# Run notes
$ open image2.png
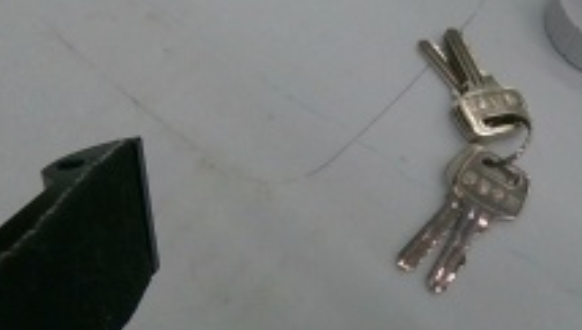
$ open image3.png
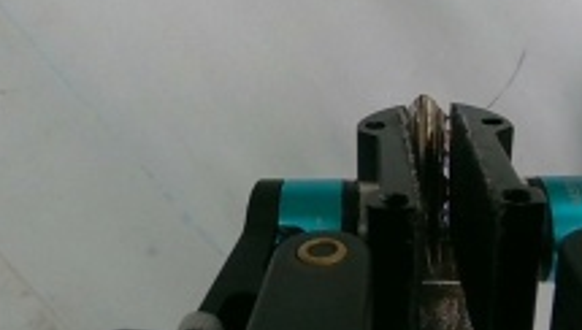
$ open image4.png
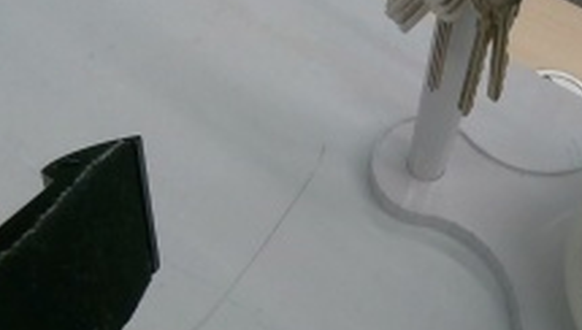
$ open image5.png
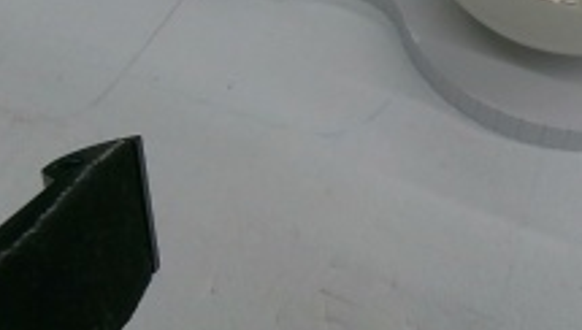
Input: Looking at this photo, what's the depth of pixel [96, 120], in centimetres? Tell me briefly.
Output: 29.1 cm or so.
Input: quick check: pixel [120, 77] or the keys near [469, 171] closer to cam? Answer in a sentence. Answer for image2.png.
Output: The keys near [469, 171] are nearer.
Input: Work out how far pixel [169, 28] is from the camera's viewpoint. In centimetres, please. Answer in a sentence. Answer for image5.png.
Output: I'd say 31.5 cm.
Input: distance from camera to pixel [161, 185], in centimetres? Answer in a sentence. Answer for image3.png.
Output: I'd say 14.9 cm.
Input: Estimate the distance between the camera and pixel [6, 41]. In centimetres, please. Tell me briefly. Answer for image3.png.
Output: Maybe 15.4 cm.
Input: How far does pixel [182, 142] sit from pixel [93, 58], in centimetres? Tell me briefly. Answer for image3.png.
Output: Approximately 3.1 cm.
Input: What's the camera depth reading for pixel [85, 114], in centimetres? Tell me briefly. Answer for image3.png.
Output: Maybe 15.1 cm.
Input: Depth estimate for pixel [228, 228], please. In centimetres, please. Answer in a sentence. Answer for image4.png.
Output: I'd say 31.2 cm.
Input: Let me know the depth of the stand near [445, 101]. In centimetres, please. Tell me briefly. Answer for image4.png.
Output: Around 23.5 cm.
